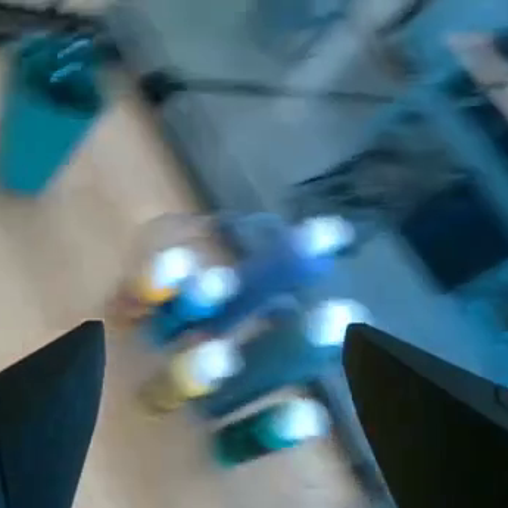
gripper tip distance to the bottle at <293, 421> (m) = 0.272
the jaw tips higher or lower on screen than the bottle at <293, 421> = higher
